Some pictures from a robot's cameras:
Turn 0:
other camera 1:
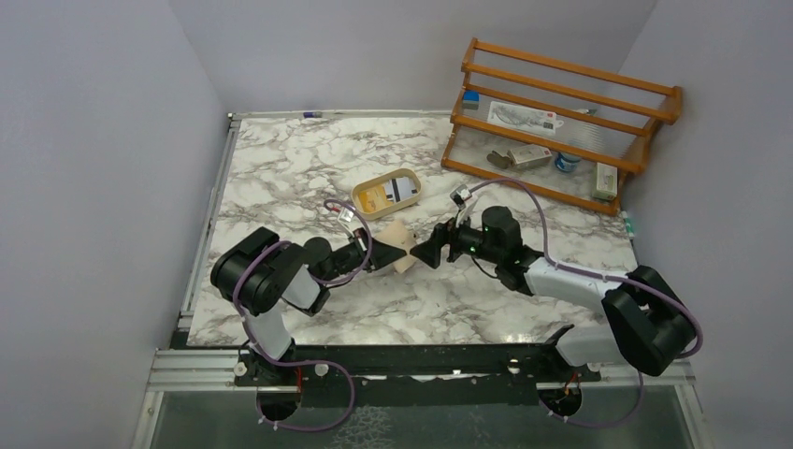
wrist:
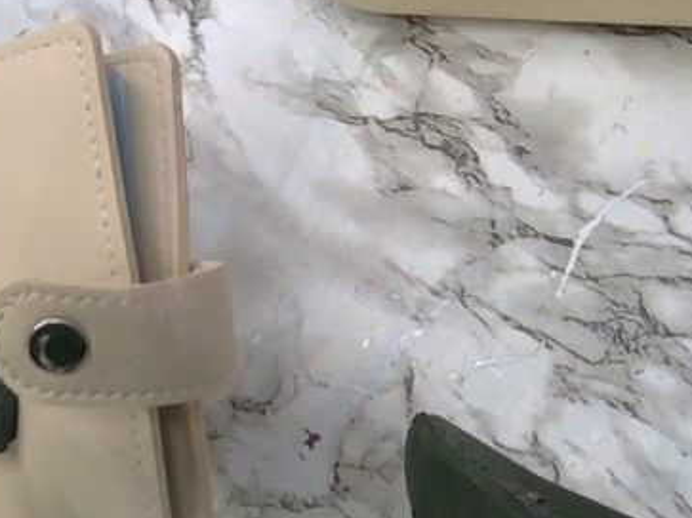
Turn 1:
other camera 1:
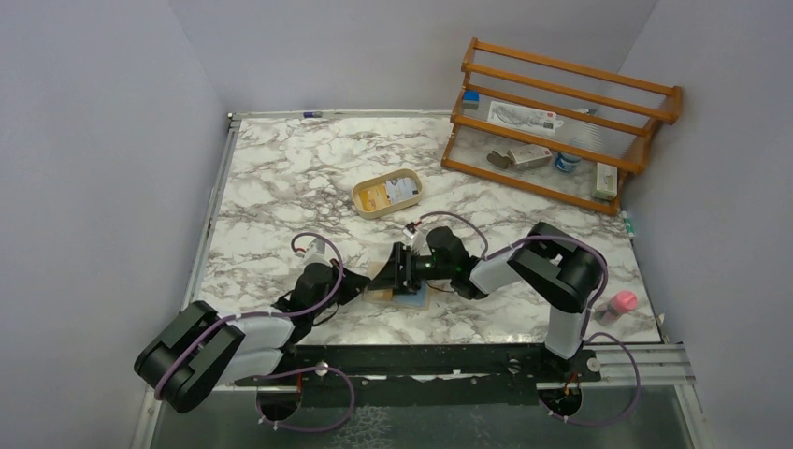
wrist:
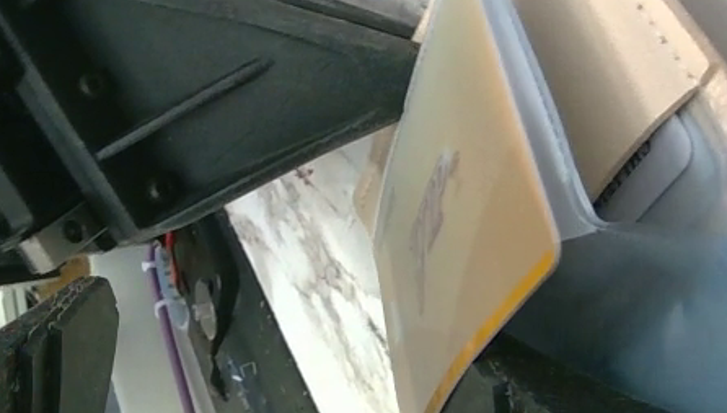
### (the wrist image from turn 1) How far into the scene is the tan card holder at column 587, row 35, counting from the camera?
11.1 centimetres

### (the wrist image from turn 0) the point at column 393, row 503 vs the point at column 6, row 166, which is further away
the point at column 393, row 503

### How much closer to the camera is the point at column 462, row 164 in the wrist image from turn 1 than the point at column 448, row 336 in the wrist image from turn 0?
13.1 centimetres

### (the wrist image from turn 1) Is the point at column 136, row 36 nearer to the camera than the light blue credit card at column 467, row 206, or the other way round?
the light blue credit card at column 467, row 206

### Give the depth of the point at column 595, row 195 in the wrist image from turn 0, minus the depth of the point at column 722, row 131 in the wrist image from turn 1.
15.4 centimetres

